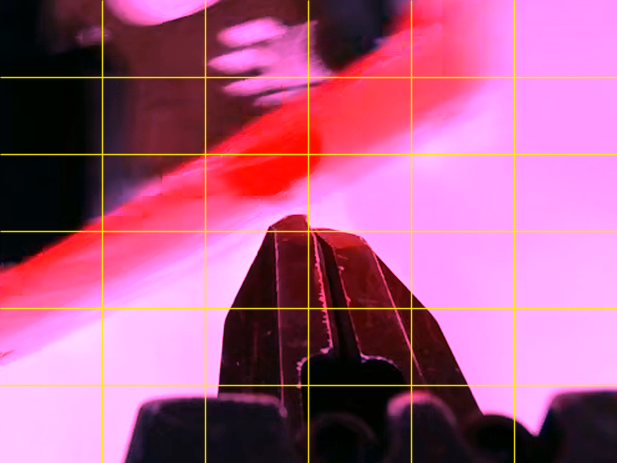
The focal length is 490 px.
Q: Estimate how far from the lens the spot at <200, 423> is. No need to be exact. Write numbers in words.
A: Five centimetres
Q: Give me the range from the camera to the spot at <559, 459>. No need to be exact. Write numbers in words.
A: Five centimetres
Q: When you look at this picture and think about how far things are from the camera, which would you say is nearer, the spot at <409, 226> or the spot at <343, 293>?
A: The spot at <343, 293>
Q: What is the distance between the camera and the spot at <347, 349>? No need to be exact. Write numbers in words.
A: Seven centimetres
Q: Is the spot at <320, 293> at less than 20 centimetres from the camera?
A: Yes
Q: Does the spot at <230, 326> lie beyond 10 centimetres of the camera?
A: No
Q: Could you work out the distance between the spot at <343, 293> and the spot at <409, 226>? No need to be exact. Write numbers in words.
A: Seven centimetres
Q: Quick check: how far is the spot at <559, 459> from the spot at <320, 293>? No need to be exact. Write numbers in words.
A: Three centimetres
